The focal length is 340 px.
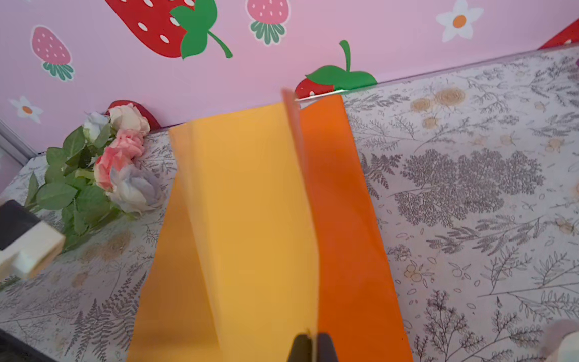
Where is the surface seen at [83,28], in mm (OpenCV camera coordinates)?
(-347, -245, 592)

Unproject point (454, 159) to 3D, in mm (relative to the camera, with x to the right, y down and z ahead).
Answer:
(198, -25, 392)

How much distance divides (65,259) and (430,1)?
0.631m

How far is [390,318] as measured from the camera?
0.303 m

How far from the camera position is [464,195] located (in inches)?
14.03

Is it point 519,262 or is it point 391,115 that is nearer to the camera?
point 519,262

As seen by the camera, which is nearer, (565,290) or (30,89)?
(565,290)

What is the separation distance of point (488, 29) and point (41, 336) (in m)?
0.709

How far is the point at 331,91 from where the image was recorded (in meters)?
0.592

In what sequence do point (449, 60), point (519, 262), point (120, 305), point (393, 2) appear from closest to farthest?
1. point (519, 262)
2. point (120, 305)
3. point (393, 2)
4. point (449, 60)

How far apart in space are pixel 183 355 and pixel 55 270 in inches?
10.85

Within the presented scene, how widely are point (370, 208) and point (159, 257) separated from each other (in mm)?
271

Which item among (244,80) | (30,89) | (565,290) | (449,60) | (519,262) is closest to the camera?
(565,290)

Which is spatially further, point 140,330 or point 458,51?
point 458,51

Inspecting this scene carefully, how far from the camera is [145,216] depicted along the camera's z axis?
0.521 m

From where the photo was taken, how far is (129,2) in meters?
0.548

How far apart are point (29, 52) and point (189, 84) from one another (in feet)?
0.953

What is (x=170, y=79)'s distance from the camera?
2.085 feet

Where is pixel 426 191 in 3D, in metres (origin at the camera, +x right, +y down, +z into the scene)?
(0.157, 0.010, 0.377)

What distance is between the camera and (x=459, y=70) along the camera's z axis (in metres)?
0.493

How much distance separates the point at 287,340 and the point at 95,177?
0.502 metres

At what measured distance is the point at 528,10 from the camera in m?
0.452

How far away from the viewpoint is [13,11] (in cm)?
58.6
